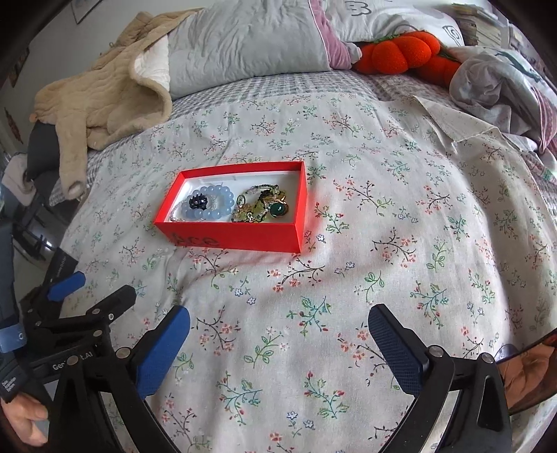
Input: Which of these two is further from the camera: point [377, 220], point [174, 164]?
Output: point [174, 164]
Input: Can you tell how far point [281, 308] is from the camera? Report lengths in cm. Leave out the unit.
Output: 21.0
Input: Report the depth difference of point [273, 298] with respect to point [312, 362]. Report lengths in cm. Leave out the unit.
Output: 4.1
Input: Give the depth of point [373, 129] relative to the camera. Report lengths in cm. Leave out the unit.
Output: 34.5
